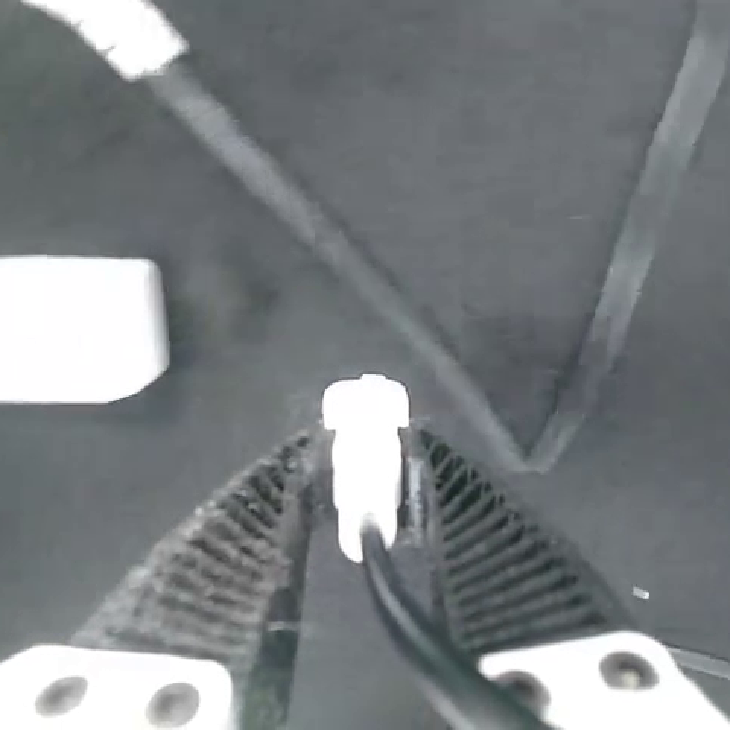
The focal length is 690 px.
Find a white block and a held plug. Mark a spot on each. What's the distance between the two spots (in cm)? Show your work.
White block: pixel (40, 329), depth ≈ 16.0 cm
Held plug: pixel (364, 425), depth ≈ 12.3 cm
Offset in the image plane ≈ 7.9 cm
Depth offset = 16.0 − 12.3 = 3.7 cm
Straight-line distance = √(offset in the image plane² + depth offset²) = √(7.9² + 3.7²) = 8.7 cm
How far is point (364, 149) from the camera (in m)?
0.161
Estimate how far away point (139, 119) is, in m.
0.158
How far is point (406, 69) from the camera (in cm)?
15.7
